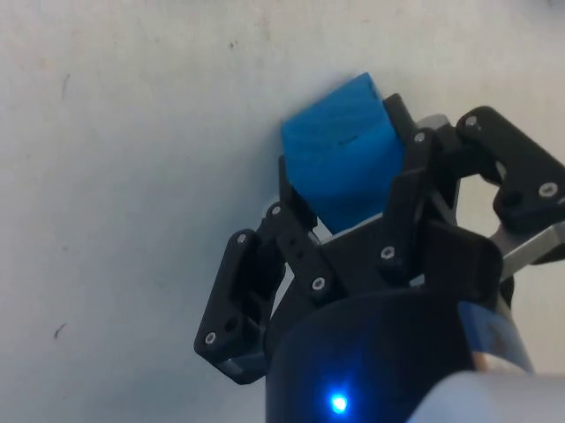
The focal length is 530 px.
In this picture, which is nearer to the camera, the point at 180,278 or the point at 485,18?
the point at 485,18

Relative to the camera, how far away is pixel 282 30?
0.821 ft

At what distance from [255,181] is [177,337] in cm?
13.5

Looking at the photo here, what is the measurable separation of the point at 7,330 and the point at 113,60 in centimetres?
20.1

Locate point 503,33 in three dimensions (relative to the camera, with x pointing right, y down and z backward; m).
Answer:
(0.106, -0.091, -0.261)

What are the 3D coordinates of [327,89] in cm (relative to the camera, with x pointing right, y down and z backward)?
(2.2, -6.6, -26.9)

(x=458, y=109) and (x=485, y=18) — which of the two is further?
(x=458, y=109)

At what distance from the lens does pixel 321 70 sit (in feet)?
0.86

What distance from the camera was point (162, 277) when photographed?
0.33m

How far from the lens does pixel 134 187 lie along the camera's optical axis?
0.29 metres

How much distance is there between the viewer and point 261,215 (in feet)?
1.02

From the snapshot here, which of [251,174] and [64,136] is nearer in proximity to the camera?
[64,136]

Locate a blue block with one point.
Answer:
(340, 158)

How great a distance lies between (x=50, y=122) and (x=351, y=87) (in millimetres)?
149

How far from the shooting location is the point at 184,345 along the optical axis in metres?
0.37

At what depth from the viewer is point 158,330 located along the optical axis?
362 mm

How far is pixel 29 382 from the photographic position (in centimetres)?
38.1

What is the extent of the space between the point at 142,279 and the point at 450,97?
8.19 inches
